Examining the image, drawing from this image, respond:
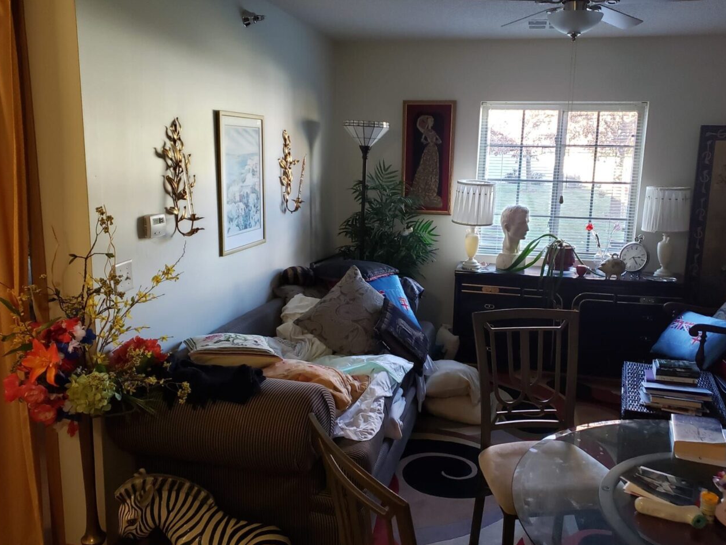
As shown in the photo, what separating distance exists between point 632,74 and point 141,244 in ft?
11.8

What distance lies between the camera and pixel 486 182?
4430mm

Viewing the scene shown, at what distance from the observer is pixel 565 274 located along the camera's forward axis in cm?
430

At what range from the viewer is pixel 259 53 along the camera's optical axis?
349 centimetres

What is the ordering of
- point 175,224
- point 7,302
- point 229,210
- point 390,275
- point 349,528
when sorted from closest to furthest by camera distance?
point 349,528 → point 7,302 → point 175,224 → point 229,210 → point 390,275

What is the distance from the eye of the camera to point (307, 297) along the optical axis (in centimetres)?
376

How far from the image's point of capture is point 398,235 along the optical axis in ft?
14.9

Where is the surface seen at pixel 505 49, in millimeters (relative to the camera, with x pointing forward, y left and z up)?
(4501, -1051, 1646)

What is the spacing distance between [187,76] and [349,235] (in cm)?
208

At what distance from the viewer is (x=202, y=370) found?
7.81 ft

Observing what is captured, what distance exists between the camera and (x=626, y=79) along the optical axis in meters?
4.34

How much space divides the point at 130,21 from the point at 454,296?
291 cm

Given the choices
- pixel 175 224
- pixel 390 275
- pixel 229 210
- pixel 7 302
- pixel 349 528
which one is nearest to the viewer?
pixel 349 528

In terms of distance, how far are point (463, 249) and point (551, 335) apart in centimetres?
98

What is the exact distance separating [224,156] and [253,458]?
161cm

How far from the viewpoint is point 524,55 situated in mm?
4477

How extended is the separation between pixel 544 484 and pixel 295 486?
91 cm

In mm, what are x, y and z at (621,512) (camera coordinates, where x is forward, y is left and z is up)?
(1592, -687, -638)

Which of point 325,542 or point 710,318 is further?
point 710,318

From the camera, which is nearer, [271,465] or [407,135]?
[271,465]

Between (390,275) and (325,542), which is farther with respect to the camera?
(390,275)

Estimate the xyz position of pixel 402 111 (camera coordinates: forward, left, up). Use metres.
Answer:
(4.75, -0.31, 1.25)

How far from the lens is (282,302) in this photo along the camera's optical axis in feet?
12.4
